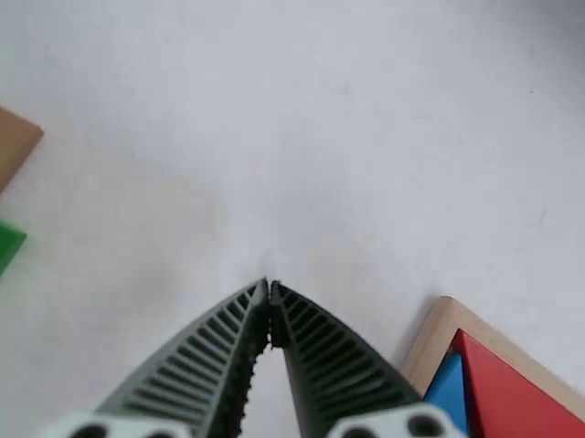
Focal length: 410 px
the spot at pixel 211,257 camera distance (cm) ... 16.3
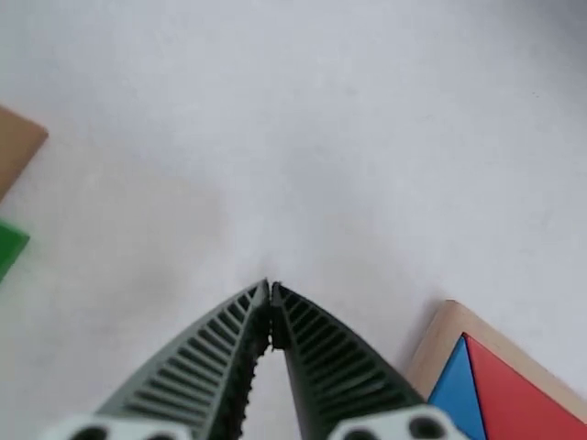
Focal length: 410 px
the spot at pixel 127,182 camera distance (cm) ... 15.9
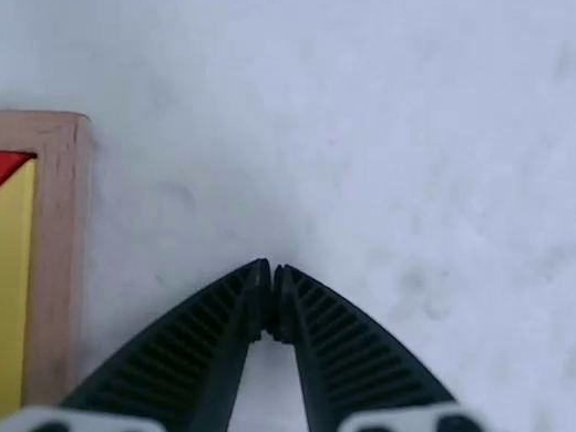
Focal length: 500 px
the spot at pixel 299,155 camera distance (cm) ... 12.4
